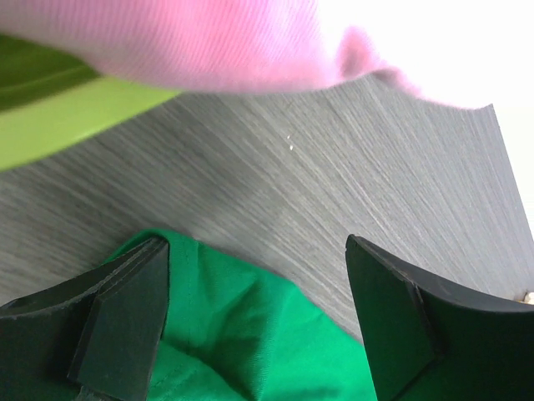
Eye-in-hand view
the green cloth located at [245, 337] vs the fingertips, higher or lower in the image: Lower.
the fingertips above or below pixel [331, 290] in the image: Above.
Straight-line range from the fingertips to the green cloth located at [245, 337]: 3 inches.
